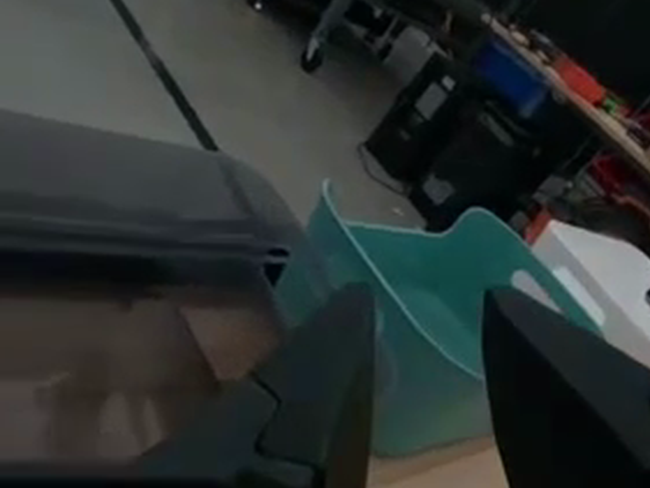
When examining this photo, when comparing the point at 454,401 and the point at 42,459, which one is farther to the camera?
the point at 454,401

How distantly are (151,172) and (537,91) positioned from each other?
10.950 feet

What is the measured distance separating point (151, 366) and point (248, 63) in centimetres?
316.3

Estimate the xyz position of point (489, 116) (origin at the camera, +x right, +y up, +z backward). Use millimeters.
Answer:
(684, 528, -3049)

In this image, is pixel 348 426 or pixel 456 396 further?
pixel 456 396

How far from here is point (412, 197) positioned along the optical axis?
3.303 meters

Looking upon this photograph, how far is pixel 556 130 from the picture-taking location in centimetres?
332.2

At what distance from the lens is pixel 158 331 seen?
0.356 meters

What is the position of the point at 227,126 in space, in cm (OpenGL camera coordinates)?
(-35.0, 43.2, -273.5)

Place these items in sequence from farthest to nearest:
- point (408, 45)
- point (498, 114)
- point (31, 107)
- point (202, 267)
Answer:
point (408, 45)
point (498, 114)
point (31, 107)
point (202, 267)

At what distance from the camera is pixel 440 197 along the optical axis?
3.195 metres

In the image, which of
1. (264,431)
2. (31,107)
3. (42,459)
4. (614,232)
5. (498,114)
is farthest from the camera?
(498,114)

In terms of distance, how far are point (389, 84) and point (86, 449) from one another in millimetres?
4377

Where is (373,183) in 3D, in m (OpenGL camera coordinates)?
(0.211, 0.259, -3.184)

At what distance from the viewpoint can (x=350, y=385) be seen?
76mm

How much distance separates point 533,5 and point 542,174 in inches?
64.78

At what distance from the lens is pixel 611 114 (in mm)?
3072

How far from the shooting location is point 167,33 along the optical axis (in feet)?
10.121

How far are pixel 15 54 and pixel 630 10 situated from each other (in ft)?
10.773

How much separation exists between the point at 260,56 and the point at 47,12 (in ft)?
3.804

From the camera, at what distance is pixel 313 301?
369 mm

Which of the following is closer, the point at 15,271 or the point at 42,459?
the point at 42,459

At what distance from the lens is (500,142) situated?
3.005 m
